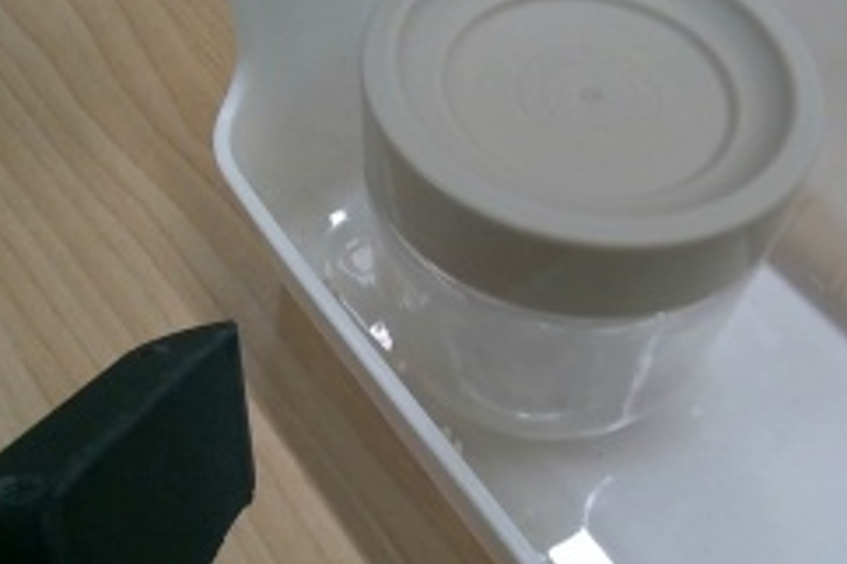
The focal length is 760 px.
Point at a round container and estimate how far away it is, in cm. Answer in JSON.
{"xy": [589, 96], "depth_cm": 13.2}
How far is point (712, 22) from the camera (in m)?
0.141
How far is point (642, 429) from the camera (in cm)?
18.8
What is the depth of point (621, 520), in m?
0.176
